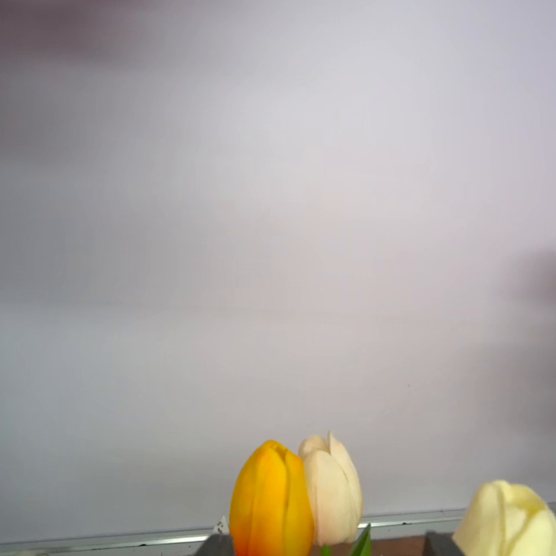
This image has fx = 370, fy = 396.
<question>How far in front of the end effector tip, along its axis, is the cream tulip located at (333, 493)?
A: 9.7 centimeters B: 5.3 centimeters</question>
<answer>B</answer>
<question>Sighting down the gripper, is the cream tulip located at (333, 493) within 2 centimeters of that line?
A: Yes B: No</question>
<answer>B</answer>
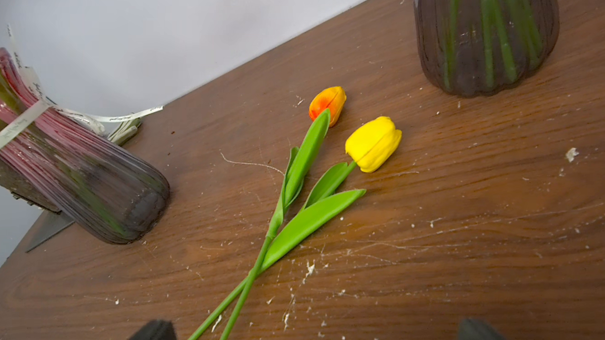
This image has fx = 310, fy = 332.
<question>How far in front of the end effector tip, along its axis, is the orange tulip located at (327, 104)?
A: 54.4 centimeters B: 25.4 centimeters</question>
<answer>B</answer>
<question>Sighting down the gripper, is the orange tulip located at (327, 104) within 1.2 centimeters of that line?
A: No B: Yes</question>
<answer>A</answer>
